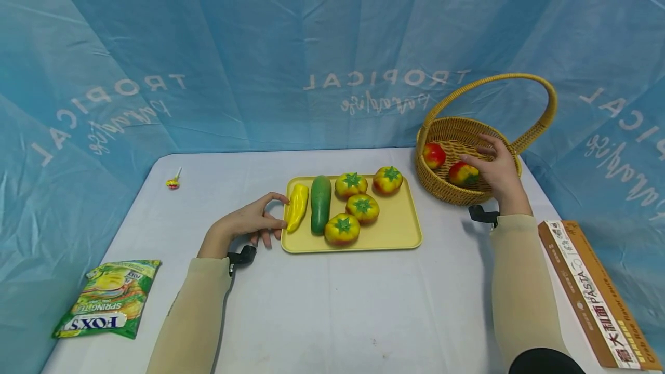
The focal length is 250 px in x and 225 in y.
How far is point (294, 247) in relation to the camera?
1.728 ft

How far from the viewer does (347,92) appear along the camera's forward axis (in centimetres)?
58.6

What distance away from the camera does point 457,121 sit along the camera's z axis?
68.2cm

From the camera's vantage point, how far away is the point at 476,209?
518 millimetres

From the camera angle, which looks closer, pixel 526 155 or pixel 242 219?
pixel 242 219

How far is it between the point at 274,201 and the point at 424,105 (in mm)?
448

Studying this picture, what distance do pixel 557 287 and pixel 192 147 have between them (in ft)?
2.98

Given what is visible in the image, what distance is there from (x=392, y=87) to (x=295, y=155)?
0.34m

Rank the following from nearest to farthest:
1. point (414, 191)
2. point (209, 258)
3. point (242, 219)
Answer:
point (209, 258) → point (242, 219) → point (414, 191)

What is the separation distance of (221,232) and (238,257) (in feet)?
0.23

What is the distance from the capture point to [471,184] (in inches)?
23.99

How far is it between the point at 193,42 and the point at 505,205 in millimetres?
675

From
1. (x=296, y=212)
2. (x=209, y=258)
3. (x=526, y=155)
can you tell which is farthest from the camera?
(x=526, y=155)

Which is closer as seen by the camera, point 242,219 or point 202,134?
point 242,219

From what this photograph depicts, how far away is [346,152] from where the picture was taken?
747 millimetres

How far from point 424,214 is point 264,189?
39.2 centimetres

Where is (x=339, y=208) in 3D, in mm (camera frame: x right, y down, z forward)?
(3, 59, 606)

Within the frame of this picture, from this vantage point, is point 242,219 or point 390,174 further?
point 390,174

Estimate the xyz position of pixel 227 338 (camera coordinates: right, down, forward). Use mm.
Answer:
(-193, 294, 436)

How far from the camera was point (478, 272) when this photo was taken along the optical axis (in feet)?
1.65

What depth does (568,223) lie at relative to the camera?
1.736 feet

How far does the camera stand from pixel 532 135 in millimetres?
549

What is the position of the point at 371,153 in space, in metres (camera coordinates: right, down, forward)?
(0.096, -0.106, 0.729)
